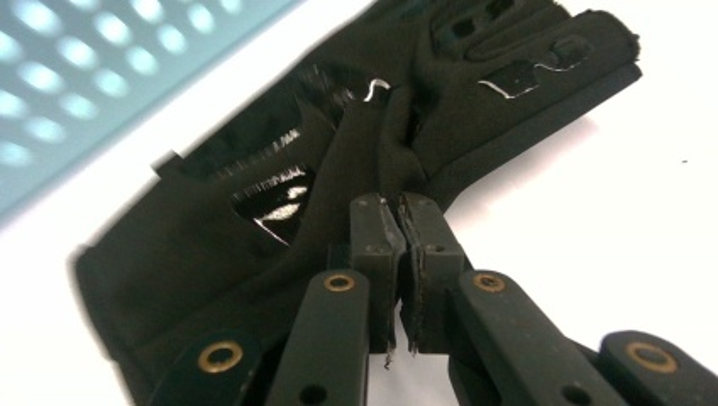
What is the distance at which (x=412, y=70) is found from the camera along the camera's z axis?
122mm

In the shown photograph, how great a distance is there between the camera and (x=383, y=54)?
13.0 cm

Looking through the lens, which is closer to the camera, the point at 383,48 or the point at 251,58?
the point at 383,48

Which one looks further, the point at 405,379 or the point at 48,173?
the point at 48,173

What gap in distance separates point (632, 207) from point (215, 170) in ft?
0.423

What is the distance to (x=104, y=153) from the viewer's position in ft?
0.519

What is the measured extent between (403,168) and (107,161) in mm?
134

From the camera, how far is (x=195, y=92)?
16.4 cm

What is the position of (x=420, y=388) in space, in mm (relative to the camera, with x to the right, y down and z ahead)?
(17, 52, 102)

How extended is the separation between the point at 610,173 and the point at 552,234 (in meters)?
0.030

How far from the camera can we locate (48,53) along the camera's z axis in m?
0.127

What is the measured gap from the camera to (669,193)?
0.114m

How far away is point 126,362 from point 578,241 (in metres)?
0.132

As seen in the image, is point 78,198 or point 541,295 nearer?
point 541,295

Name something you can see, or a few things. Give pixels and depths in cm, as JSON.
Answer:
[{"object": "basket", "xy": [104, 76], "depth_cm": 14.4}]

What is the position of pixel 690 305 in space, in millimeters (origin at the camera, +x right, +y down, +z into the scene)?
(92, 28, 101)

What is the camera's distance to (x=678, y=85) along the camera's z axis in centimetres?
12.9

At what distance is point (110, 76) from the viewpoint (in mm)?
145
